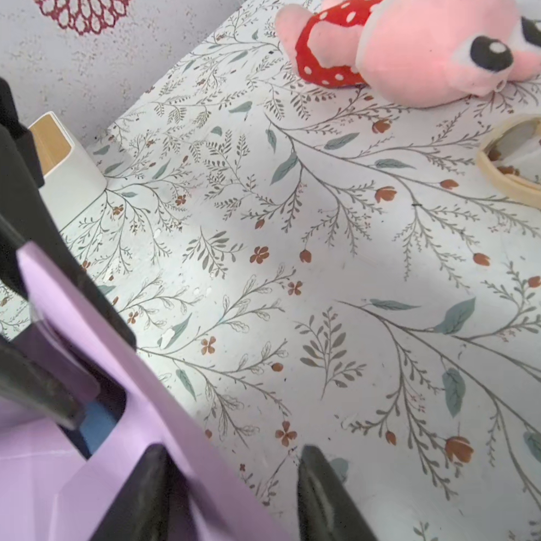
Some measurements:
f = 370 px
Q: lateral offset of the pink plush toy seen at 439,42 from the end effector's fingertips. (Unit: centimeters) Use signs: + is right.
+14.1

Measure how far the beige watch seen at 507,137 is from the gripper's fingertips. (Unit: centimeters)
25.0

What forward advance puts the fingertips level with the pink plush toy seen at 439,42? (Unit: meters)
0.216

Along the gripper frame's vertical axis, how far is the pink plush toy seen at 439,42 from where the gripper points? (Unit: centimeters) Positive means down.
-9.8

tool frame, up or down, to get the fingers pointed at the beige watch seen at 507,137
up

